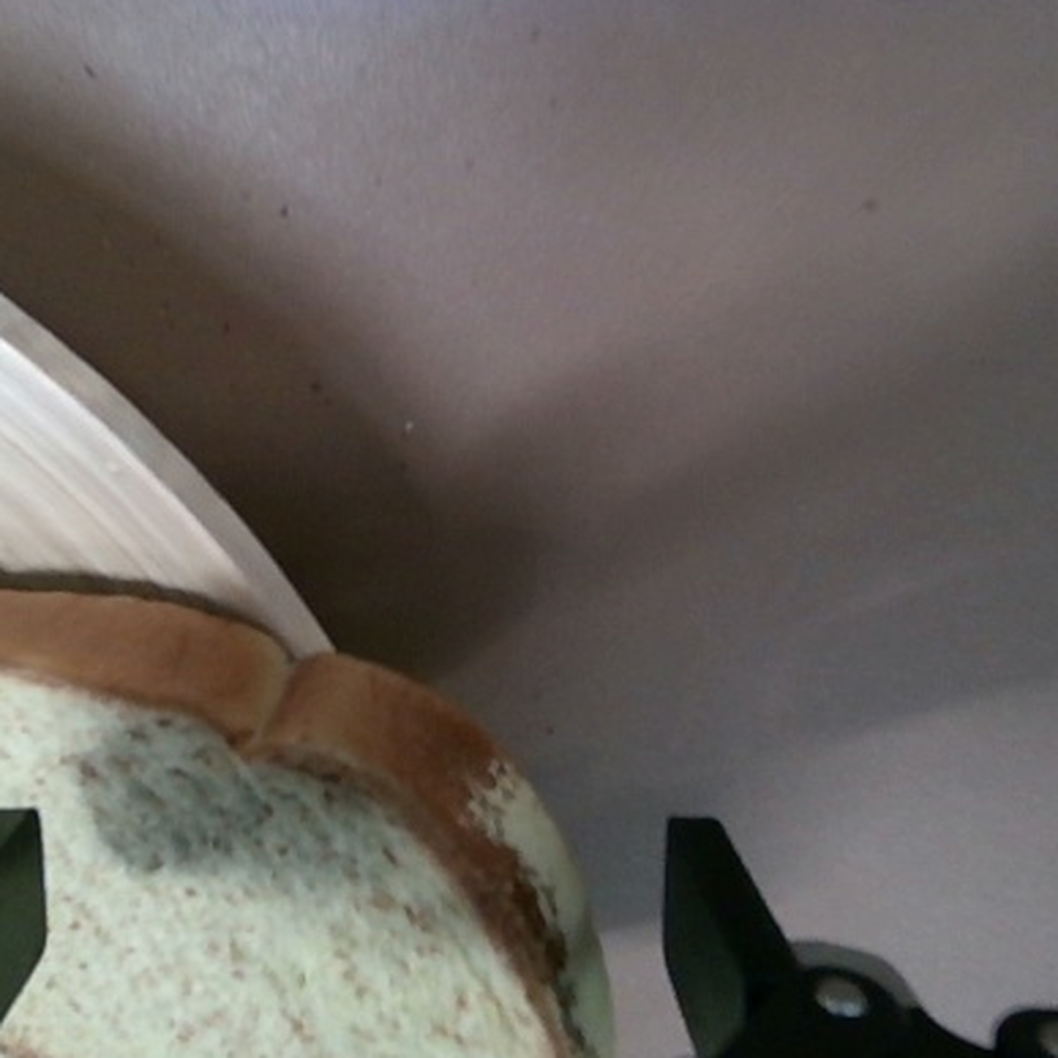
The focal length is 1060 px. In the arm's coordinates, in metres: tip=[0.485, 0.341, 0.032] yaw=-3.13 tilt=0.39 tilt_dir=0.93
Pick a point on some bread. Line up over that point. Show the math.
Bread: at (320, 893)
Spot straight below the gripper: (362, 838)
Error right in the picture ~ 0.001 m
Error up in the picture ~ 0.012 m (measured parallel to the ground, though from here the point appears below the landing spot)
Picture right, in the arm's axes = (cos(yaw), sin(yaw)) = (cos(-3.13), sin(-3.13)) = (-1.000, -0.012)
Picture up, in the arm's axes = (-sin(yaw), cos(yaw)) = (0.012, -1.000)
Move = error right * picture right + error up * picture up = 0.001 * (-1.000, -0.012) + 0.012 * (0.012, -1.000) = (-0.001, -0.012) m
Target = tip + move = (0.485, 0.341) + (-0.001, -0.012) = (0.484, 0.329) m
Length of the move = sqrt((-0.001)**2 + (-0.012)**2) = 0.012 m
Already lined up (within 0.02 m)? 0.012 < 0.02, so yes
